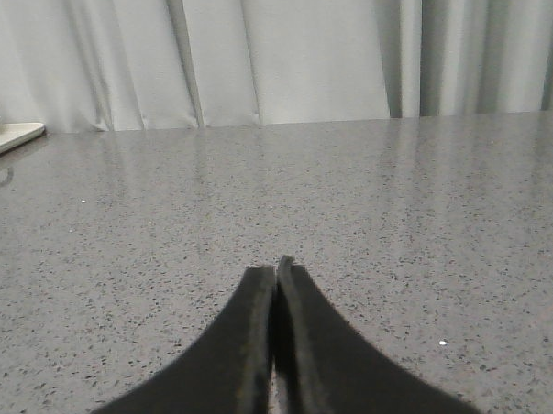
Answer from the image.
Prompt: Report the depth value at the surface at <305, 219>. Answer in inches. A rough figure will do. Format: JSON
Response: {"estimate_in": 15}

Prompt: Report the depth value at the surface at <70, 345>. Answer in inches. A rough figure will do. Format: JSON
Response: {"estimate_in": 10}

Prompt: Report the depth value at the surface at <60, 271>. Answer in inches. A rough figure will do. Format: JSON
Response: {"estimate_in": 13}

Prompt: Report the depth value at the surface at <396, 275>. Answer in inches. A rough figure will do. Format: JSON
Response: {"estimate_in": 11}

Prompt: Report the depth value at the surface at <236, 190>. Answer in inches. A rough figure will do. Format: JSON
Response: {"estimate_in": 17}

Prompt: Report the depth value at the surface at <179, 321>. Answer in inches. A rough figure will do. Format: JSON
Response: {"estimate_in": 10}

